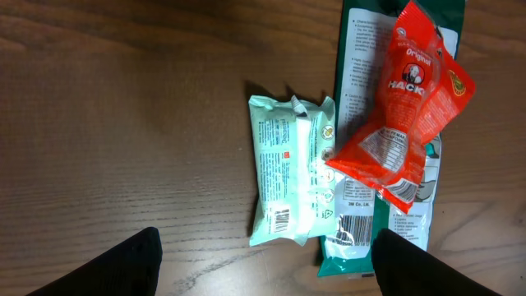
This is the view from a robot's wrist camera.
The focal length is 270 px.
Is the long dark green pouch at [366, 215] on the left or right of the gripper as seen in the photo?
Looks like right.
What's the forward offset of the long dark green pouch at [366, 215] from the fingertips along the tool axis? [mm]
138 millimetres along the approach axis.
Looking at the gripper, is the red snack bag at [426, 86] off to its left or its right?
Right, that's it.
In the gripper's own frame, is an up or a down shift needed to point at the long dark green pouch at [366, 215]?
It's down in the gripper's frame.
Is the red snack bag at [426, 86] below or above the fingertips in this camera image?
In the camera image, the red snack bag at [426, 86] is above the fingertips.
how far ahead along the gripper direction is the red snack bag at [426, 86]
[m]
Estimated 0.141 metres.
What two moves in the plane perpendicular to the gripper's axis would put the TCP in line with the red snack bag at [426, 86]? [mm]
It's 129 millimetres right and 23 millimetres up in the gripper's frame.
